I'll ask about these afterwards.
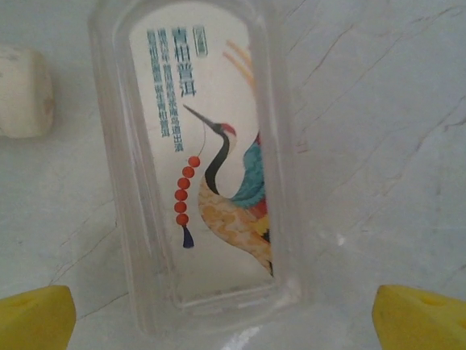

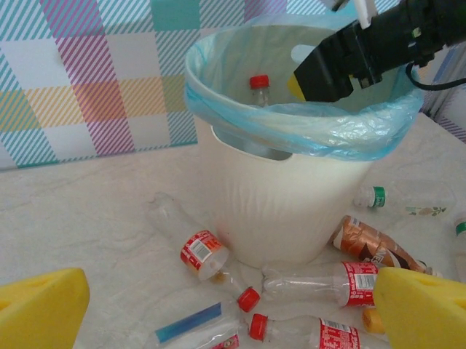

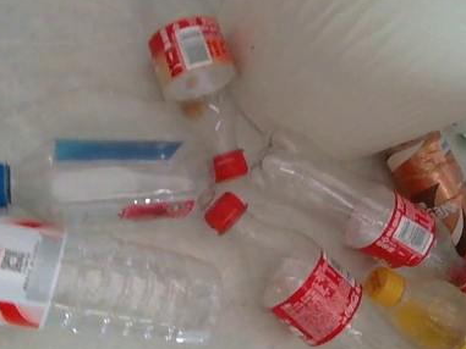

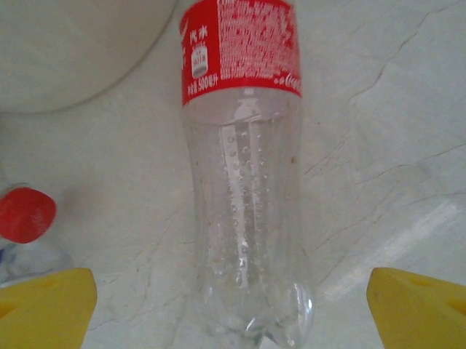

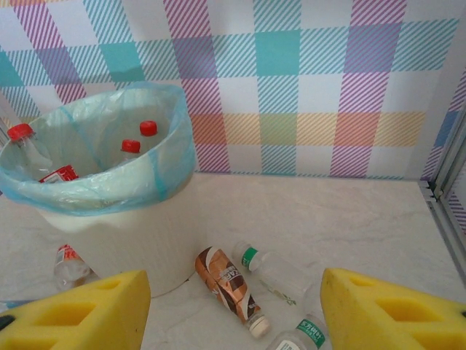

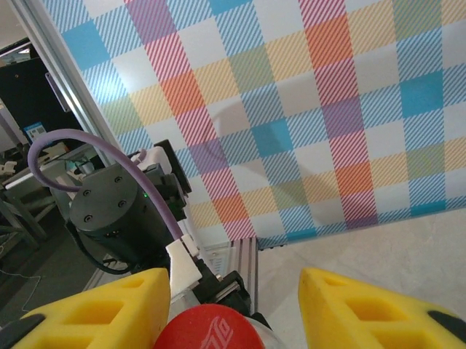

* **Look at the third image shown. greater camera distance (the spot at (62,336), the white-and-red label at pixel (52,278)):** The spot at (62,336)
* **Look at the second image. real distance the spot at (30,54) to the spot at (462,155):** 0.952 m
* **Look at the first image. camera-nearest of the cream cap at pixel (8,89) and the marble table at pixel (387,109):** The cream cap
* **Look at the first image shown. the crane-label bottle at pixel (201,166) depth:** 0.079 m
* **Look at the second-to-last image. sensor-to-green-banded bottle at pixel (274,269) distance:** 0.482 m
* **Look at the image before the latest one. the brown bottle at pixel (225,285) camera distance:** 0.468 m
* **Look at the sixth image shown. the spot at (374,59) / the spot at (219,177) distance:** 0.464 m
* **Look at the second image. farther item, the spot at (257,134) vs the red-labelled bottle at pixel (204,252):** The red-labelled bottle at pixel (204,252)
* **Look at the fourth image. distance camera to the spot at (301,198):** 0.178 m
